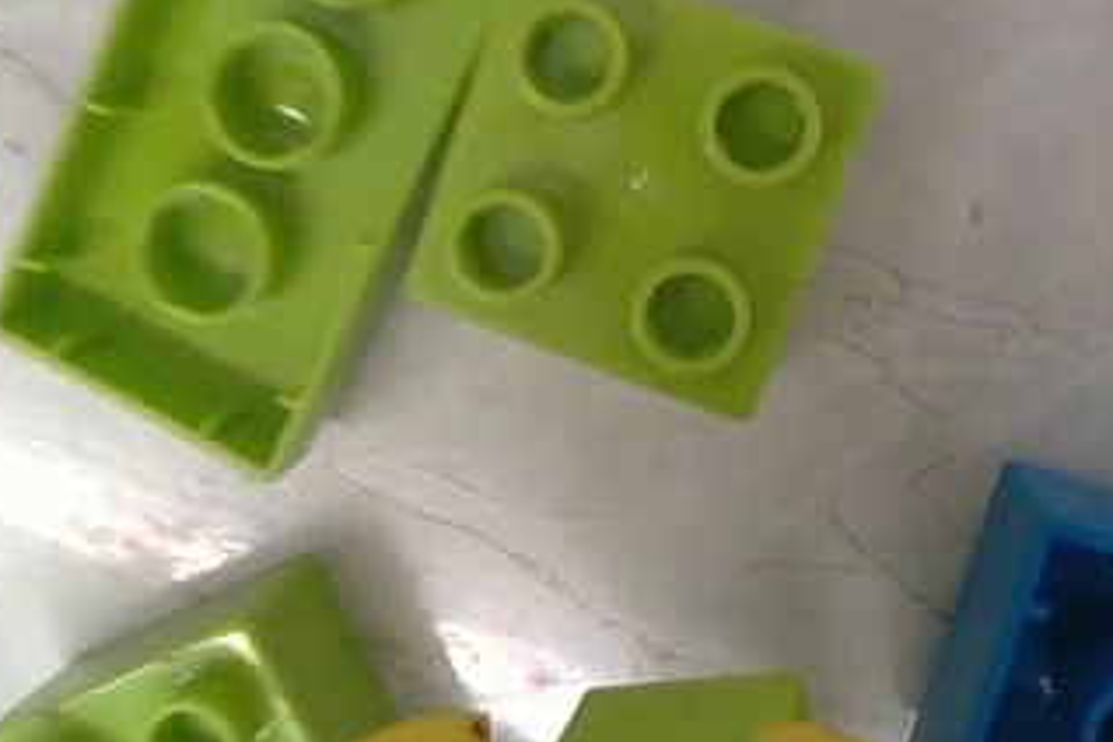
Q: Is the breadth of the square lime brick near x=645, y=159 smaller than 60 millimetres? (yes/no)
A: Yes.
Q: How much is the distance from the lime green lego near x=250, y=684 to the square lime brick near x=645, y=159?
A: ~60 millimetres.
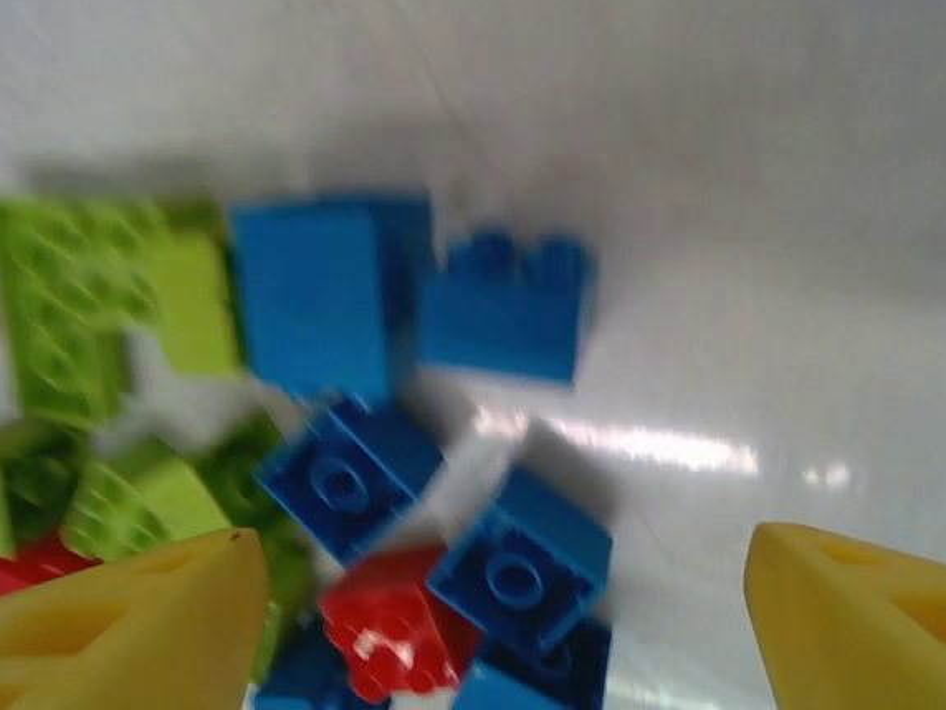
Q: Is the breadth of the blue lego near x=353, y=474 smaller than 70 millimetres? (yes/no)
A: Yes.
Q: How much is the distance from the blue brick near x=525, y=573 to the blue lego near x=353, y=474?
A: ~48 millimetres.
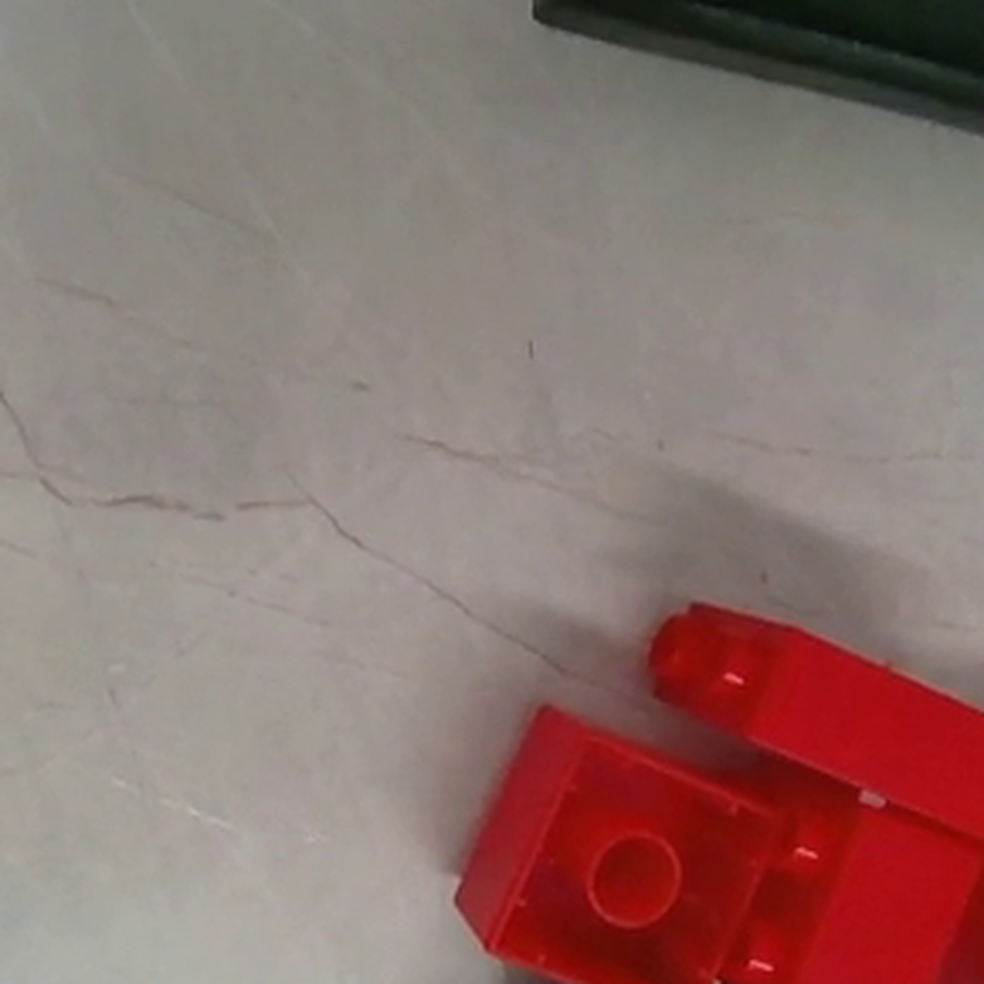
Q: Is the breadth of the square red plastic brick near x=615, y=863 smaller than 50 millimetres? (yes/no)
A: Yes.
